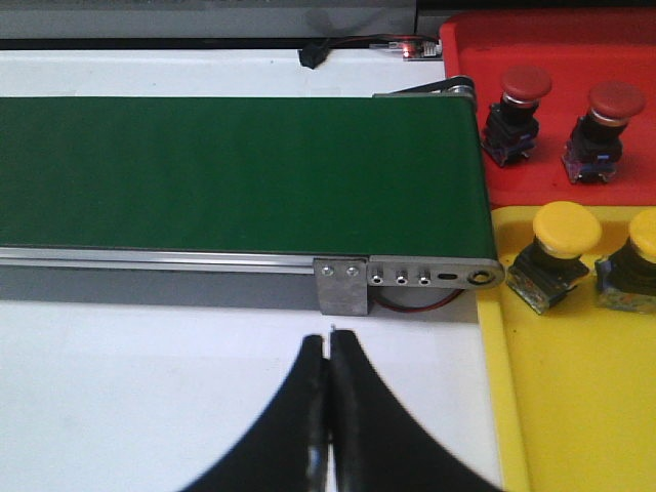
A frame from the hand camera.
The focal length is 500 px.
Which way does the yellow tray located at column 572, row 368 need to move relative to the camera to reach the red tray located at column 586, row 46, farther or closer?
farther
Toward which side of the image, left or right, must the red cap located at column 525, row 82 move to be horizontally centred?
left
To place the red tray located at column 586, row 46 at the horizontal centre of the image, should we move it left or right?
left
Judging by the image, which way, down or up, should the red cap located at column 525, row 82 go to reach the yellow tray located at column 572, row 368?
down
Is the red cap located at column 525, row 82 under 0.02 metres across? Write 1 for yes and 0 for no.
0
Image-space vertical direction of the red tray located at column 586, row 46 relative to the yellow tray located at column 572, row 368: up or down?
up
